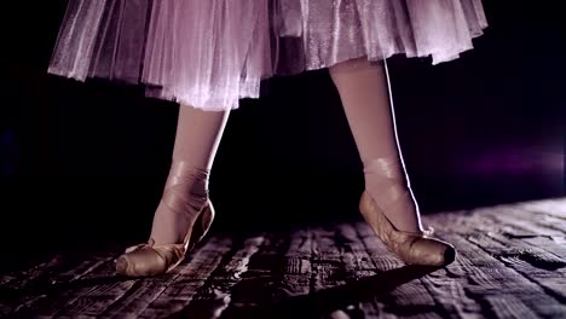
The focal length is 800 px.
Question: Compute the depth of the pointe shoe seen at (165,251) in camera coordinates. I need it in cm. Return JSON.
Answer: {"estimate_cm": 138.9}

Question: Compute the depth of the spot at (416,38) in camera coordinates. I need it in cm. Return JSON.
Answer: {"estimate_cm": 138.1}

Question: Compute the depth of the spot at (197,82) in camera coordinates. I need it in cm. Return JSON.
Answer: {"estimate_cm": 136.6}

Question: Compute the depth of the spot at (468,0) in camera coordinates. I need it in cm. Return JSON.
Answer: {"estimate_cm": 146.6}

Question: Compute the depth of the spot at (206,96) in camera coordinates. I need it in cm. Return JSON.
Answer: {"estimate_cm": 136.3}

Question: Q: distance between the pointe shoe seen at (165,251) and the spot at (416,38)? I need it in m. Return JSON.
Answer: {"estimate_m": 0.570}

